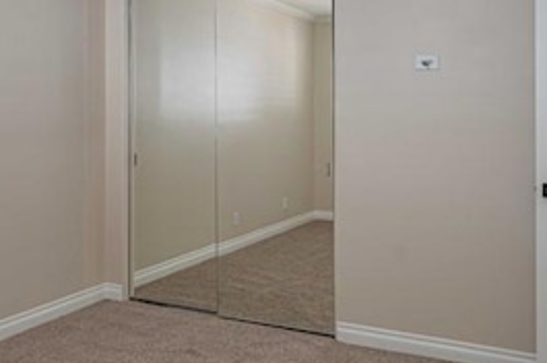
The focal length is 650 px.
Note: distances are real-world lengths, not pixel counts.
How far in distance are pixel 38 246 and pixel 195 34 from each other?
1.81 meters

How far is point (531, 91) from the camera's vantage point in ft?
10.9

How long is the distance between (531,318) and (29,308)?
2884 mm

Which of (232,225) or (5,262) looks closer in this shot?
(5,262)

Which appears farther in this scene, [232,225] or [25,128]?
[232,225]

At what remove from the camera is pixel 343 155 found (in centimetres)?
378

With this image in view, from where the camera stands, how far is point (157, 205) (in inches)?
186

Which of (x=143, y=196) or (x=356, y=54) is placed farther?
(x=143, y=196)

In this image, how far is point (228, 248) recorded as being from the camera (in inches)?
191

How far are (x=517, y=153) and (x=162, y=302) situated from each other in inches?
100

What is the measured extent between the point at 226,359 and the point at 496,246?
1541mm

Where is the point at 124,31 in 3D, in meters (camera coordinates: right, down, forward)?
(-1.05, -1.05, 4.44)

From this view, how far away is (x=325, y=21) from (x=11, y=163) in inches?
91.6

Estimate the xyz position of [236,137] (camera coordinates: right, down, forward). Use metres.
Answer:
(-0.28, -0.33, 4.72)

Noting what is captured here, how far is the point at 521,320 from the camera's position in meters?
3.44

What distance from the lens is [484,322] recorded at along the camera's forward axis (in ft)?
11.6

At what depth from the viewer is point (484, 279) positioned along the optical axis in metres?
3.51

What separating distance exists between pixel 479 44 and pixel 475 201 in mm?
822

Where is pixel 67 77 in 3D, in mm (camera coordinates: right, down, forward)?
(-1376, -698, 4222)

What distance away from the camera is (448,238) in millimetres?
3561

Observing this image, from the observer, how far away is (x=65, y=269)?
4.31m
